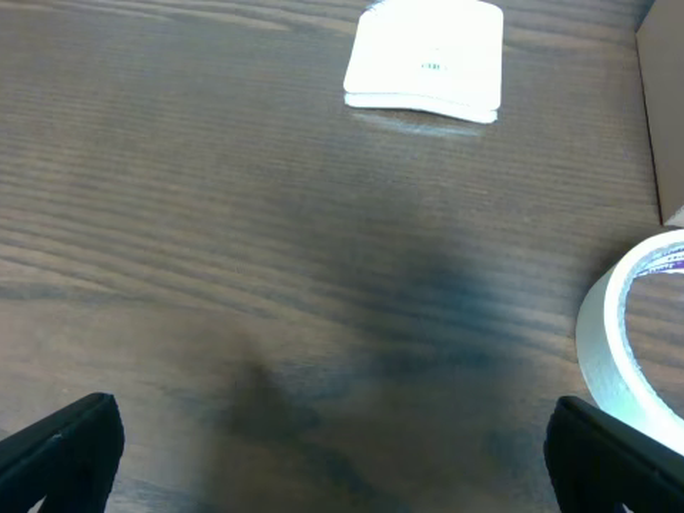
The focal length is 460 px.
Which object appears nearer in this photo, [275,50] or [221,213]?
[221,213]

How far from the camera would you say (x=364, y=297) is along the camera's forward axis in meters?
0.194

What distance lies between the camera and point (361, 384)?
177 mm

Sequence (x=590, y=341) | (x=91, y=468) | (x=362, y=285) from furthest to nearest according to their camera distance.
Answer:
(x=362, y=285) > (x=590, y=341) > (x=91, y=468)

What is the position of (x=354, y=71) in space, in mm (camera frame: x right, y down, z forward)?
(6, -96, 241)

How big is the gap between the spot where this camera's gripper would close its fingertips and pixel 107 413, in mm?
45

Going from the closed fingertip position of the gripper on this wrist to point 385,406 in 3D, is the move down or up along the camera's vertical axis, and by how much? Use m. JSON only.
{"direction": "down", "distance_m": 0.022}

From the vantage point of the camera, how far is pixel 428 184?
22.0 centimetres

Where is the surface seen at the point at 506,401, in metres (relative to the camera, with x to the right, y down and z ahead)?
(0.061, 0.054, 0.174)

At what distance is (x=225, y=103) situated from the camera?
24.7cm

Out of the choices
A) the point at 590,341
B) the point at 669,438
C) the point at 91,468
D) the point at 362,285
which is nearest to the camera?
the point at 91,468

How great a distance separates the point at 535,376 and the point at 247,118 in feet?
0.598

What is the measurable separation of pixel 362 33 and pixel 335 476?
219 mm

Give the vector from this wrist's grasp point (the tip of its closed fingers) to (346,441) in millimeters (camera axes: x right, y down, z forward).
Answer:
(5, 33, 72)

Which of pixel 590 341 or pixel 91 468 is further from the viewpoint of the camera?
pixel 590 341

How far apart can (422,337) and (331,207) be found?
2.86 inches

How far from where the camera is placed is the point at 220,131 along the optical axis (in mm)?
237

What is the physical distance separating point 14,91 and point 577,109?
30.8 centimetres

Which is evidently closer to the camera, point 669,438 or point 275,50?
point 669,438

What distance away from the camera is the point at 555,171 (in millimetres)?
223

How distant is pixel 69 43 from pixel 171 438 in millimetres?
245

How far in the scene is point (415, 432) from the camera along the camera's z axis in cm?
16.9

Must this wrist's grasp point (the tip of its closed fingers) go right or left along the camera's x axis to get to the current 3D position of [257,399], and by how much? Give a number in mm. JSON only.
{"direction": "left", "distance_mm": 29}

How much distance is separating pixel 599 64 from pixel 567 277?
0.453 ft

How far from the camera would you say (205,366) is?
180mm

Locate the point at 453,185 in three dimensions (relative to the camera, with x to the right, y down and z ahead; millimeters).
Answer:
(53, -33, 220)

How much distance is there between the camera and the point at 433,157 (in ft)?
0.748
